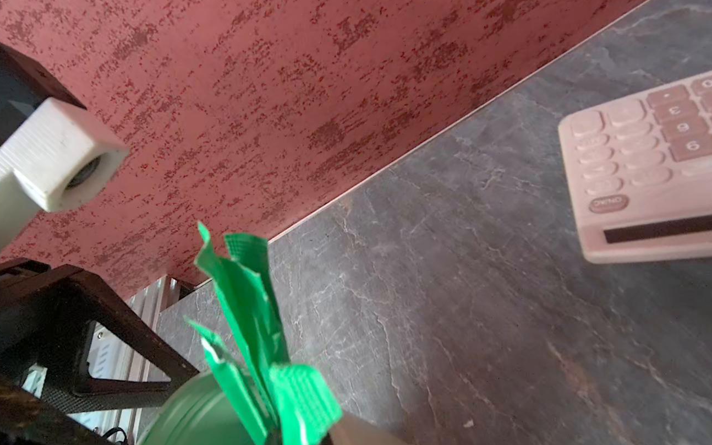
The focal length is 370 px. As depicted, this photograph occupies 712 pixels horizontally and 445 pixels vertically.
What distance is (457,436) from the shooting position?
0.234 meters

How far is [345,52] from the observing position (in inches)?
14.67

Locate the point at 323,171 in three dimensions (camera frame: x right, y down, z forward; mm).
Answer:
(-44, -58, 458)

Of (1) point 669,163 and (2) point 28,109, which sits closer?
(2) point 28,109

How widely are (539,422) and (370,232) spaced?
192mm

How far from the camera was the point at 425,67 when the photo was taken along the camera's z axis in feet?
1.325

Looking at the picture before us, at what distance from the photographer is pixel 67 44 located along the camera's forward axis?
302 mm

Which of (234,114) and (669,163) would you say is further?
(234,114)

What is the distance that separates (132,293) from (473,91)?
53.0 cm

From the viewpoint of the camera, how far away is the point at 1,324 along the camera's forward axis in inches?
4.55

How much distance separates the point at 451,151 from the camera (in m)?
0.366

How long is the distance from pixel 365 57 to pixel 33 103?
0.319 metres

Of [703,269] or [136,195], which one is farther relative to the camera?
[136,195]

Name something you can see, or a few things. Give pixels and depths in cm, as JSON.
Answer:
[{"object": "pink calculator", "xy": [696, 158], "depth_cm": 24.1}]

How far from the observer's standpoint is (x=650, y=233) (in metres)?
0.216

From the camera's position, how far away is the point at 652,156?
25.2 centimetres

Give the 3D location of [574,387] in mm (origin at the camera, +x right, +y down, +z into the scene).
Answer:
(120, 87, 224)

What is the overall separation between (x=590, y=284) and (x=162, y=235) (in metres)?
0.453
